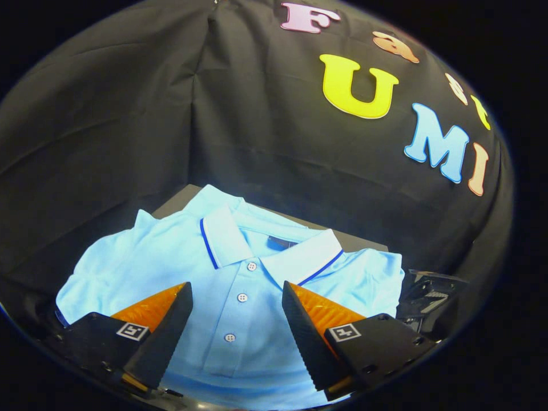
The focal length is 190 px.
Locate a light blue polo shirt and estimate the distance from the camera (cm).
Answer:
[238, 273], 17.2 cm

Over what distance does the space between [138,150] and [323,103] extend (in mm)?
692

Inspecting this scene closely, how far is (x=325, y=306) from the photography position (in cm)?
10.3

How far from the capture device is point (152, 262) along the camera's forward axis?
156mm

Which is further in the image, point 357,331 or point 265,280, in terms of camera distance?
point 265,280

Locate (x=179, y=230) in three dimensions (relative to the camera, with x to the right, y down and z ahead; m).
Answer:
(-0.111, 0.034, 0.199)

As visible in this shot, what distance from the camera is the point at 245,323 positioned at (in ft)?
0.436

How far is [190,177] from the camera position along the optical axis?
77.9 cm

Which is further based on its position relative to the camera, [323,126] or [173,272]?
[323,126]

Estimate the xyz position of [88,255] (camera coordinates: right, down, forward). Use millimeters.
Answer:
(-208, 64, 124)

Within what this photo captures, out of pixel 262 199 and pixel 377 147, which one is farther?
pixel 262 199

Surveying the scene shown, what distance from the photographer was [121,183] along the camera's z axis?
484mm

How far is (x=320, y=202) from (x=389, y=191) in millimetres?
327

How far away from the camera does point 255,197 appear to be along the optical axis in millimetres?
859

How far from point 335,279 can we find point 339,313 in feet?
0.338

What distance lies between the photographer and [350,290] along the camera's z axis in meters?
0.180

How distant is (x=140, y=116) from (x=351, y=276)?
0.708 meters

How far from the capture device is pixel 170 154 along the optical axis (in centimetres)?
60.0

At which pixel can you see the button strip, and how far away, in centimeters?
(238, 314), 13.9 centimeters
